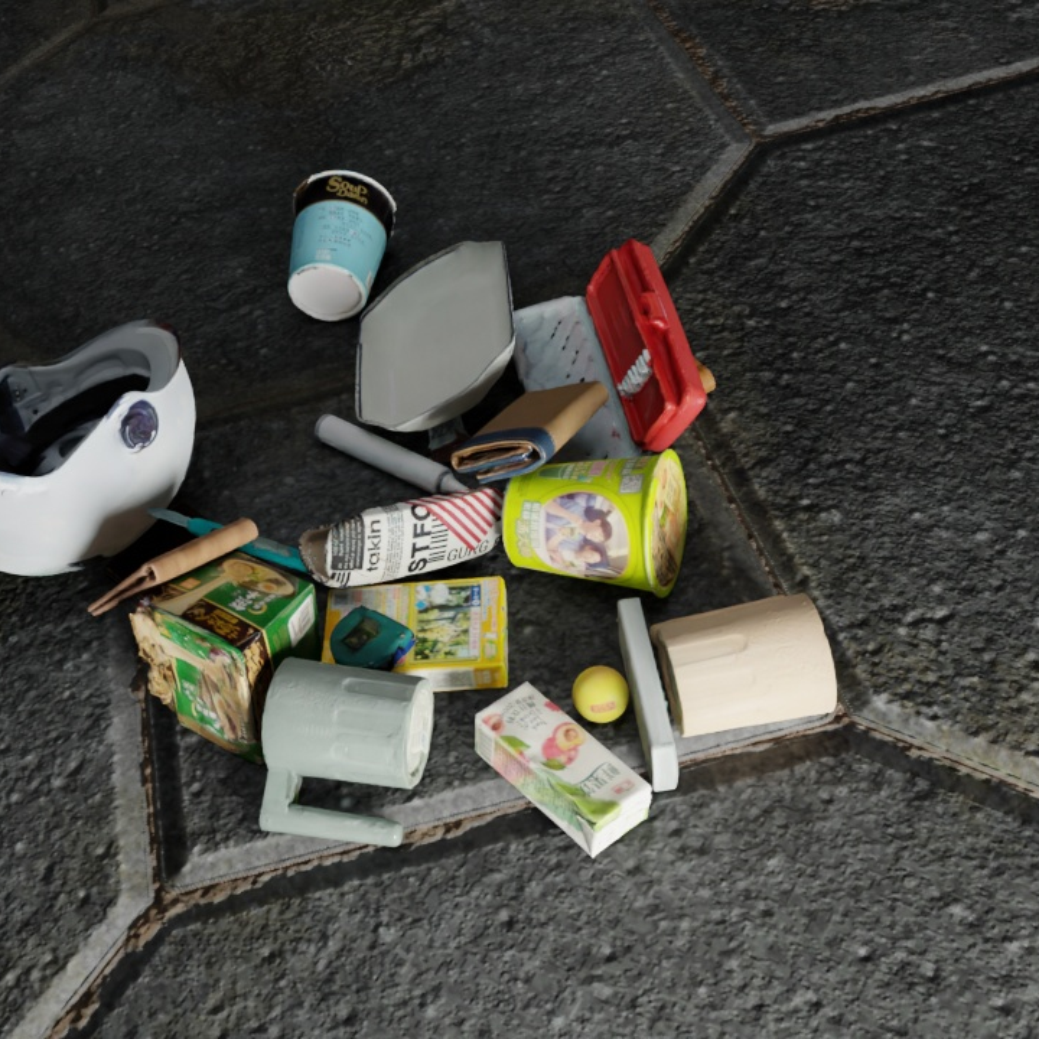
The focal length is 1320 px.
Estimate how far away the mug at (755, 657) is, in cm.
93.5
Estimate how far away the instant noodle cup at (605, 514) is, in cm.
102.3
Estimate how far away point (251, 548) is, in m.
1.067
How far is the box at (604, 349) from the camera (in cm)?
112.8
